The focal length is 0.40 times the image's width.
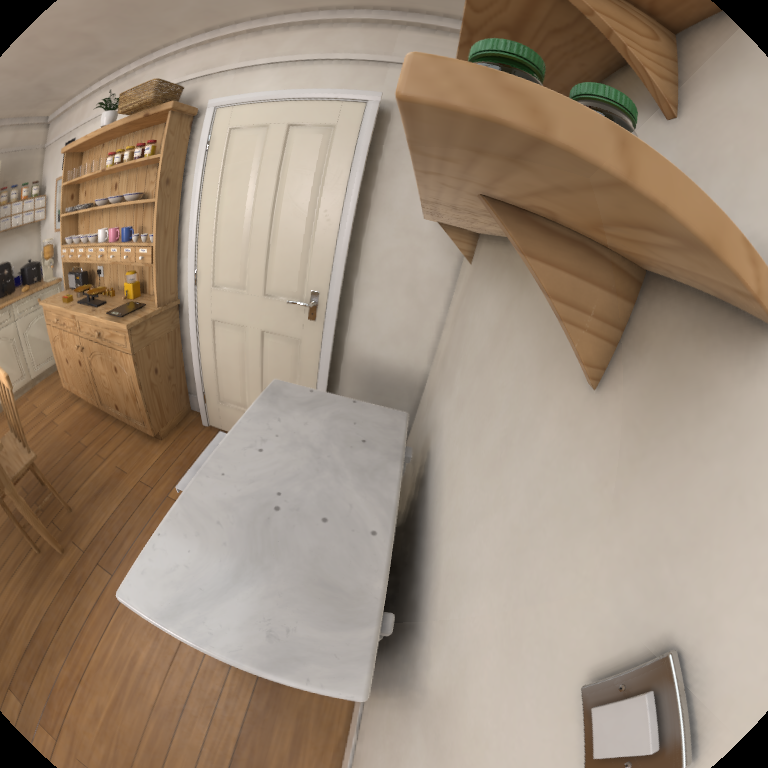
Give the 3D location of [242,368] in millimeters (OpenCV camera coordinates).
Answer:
(-821, -90, 1632)

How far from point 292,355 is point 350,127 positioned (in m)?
1.153

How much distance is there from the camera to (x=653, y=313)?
0.178 m

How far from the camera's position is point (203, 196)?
1149 millimetres

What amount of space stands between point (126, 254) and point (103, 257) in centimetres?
28.6

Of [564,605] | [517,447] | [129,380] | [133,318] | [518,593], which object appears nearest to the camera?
[564,605]

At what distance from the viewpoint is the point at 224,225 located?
4.028 feet

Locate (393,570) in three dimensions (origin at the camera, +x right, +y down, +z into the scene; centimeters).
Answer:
(3.8, 73.7, 104.6)

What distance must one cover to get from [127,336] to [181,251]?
59.5 cm

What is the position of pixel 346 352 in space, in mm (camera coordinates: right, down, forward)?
(-200, -168, 1604)

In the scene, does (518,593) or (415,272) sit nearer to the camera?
(518,593)

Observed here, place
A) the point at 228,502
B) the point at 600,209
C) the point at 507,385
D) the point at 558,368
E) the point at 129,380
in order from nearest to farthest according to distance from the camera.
the point at 600,209 < the point at 558,368 < the point at 507,385 < the point at 228,502 < the point at 129,380

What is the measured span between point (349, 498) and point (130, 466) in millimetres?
1673

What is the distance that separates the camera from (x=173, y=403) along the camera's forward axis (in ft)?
5.698

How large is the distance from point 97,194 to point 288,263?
5.965 feet

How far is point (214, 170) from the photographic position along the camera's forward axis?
3.539ft

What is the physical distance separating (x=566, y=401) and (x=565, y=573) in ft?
0.610

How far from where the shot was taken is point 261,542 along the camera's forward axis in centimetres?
54.8

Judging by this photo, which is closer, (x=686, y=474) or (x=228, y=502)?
(x=686, y=474)

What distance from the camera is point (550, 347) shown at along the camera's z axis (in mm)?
366

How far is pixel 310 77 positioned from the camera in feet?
2.930

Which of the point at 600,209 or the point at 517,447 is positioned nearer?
the point at 600,209

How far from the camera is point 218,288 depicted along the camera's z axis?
4.586 ft
